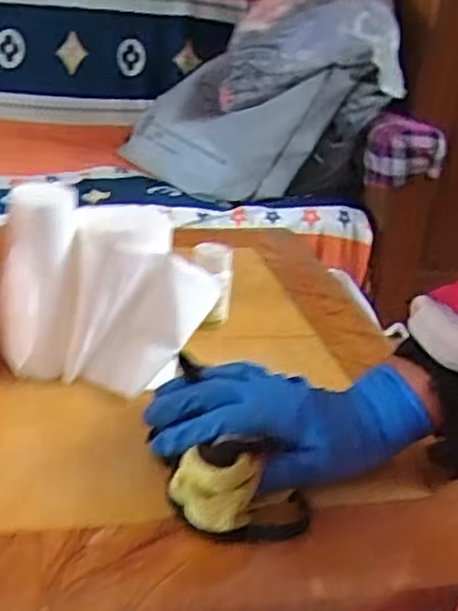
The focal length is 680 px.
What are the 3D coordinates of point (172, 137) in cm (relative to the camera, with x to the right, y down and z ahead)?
(-11.5, -34.0, 138.1)

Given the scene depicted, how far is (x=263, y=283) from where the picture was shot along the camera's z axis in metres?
0.782

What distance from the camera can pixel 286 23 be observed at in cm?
134.5

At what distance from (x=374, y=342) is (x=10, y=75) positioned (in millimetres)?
1192

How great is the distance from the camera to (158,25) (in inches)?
61.49

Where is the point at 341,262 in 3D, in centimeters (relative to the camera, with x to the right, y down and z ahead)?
(22.1, -8.5, 134.8)

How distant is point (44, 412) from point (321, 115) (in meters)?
0.952

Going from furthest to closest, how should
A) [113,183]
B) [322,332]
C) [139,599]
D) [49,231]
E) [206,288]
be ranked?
[113,183] > [322,332] > [206,288] > [49,231] > [139,599]

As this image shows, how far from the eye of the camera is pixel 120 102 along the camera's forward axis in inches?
61.98

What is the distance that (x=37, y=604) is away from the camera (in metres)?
0.370

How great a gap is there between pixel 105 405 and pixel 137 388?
3.1cm

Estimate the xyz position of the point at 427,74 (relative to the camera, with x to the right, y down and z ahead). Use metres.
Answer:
(0.391, -0.454, 1.369)

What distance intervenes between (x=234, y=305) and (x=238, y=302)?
0.42 inches

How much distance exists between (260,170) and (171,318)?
2.609 ft

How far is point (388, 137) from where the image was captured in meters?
1.290

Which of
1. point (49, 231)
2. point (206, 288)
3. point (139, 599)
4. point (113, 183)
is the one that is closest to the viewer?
point (139, 599)

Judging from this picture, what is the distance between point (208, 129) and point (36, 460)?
0.982 m

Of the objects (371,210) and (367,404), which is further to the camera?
(371,210)

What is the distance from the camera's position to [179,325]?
0.570 m

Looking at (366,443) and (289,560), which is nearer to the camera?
(289,560)

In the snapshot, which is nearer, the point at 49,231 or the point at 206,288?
the point at 49,231

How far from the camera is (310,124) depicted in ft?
4.281

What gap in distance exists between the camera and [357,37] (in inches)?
48.81
